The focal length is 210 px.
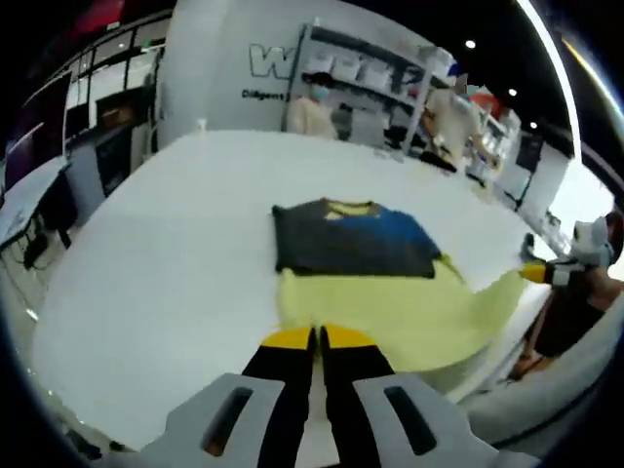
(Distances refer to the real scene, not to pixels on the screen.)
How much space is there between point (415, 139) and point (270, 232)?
302.2 cm

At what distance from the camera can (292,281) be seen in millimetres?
277

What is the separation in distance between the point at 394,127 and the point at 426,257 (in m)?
2.787

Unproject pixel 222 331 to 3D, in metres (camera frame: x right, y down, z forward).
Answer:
(-0.107, 0.110, 0.200)

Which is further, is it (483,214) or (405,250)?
(483,214)

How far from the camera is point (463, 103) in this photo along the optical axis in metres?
1.069

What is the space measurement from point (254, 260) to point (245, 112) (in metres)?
2.606

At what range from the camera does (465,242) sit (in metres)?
0.485

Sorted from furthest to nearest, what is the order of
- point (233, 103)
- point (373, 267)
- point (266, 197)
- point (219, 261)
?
point (233, 103)
point (266, 197)
point (373, 267)
point (219, 261)

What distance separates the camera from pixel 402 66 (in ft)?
6.946

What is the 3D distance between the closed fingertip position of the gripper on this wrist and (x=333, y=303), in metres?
0.132

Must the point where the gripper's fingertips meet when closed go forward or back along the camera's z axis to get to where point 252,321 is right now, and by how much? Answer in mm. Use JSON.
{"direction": "forward", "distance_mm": 95}

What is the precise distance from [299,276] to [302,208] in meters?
0.172

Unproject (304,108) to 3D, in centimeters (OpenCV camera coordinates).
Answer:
(-9.7, -98.9, 142.4)

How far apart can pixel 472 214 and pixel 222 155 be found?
3.266 ft

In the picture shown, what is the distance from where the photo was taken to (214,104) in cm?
197.4

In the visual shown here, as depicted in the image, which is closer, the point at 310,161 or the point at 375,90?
the point at 310,161

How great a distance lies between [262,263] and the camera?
0.964 ft

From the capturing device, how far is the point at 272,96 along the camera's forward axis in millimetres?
2165

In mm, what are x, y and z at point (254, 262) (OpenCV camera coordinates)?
(-91, 42, 292)

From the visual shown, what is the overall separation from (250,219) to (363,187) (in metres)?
0.366

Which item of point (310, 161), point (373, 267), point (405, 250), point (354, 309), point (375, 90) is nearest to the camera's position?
point (354, 309)

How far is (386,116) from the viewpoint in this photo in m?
2.350

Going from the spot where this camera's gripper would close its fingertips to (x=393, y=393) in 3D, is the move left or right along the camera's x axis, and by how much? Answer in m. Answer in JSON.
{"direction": "right", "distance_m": 0.030}

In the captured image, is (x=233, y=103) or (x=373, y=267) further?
(x=233, y=103)

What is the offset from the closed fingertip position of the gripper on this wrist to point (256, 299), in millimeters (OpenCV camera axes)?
(-73, 32, 120)

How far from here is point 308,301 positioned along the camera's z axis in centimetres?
25.2
